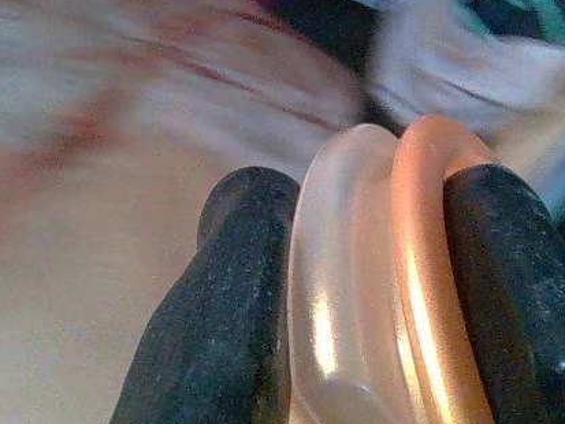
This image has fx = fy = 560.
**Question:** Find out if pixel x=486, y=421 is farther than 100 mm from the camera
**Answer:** No

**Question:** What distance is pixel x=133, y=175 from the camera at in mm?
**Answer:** 267 mm

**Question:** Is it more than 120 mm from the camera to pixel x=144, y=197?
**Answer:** Yes

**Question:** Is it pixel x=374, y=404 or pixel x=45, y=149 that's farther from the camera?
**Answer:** Pixel x=45, y=149

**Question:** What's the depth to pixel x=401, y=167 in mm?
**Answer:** 87 mm

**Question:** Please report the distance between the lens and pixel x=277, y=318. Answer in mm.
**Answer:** 68 mm

